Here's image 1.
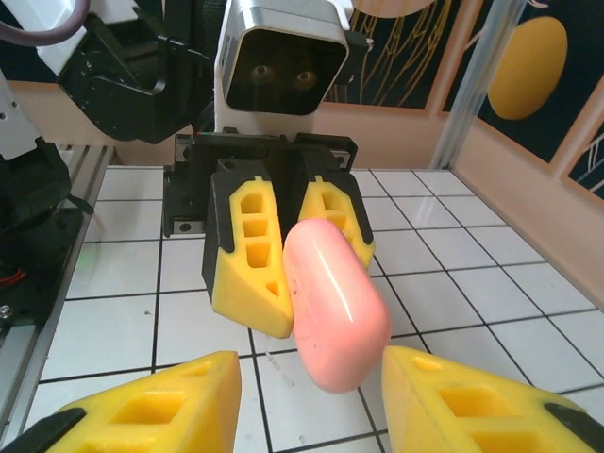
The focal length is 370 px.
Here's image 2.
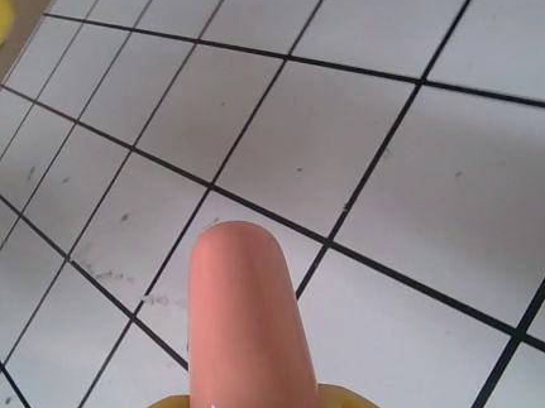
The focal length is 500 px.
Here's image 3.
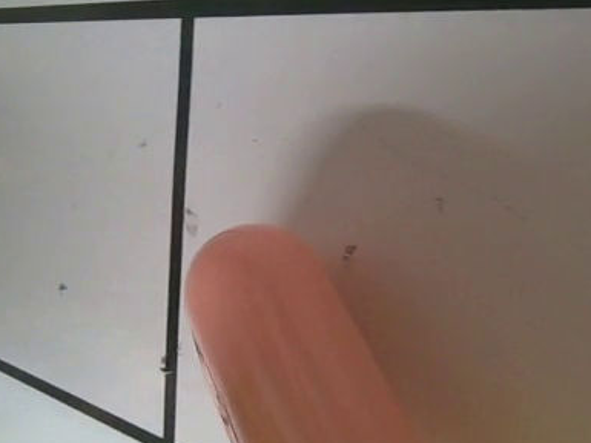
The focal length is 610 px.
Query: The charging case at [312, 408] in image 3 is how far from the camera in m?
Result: 0.082 m
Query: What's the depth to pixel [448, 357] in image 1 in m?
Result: 0.429 m
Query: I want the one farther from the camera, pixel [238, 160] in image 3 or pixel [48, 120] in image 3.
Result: pixel [48, 120] in image 3
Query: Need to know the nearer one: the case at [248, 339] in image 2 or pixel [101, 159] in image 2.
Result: the case at [248, 339] in image 2
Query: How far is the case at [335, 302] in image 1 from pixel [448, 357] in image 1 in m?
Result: 0.375 m
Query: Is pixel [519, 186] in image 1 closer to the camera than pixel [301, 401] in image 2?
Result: no
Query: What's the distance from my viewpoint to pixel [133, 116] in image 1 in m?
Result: 0.243 m
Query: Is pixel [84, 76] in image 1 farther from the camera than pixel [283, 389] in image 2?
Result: yes
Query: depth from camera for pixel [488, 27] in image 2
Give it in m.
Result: 0.271 m
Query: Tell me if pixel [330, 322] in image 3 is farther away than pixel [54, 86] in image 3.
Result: no
